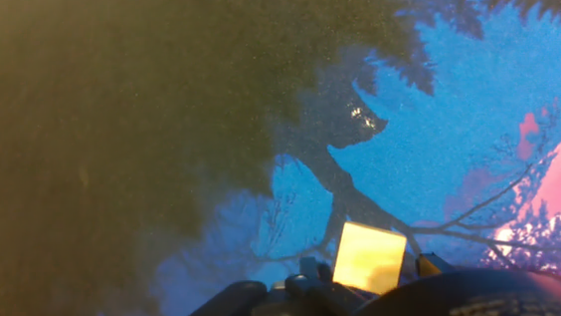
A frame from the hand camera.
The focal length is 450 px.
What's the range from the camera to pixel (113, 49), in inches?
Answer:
11.2 inches.
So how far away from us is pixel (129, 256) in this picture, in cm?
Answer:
27.1 centimeters.
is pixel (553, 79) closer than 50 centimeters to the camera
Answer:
Yes.
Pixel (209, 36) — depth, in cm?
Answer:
27.4 centimeters.
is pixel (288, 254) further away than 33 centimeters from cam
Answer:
No.
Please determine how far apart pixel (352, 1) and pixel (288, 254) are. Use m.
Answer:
0.149 meters.
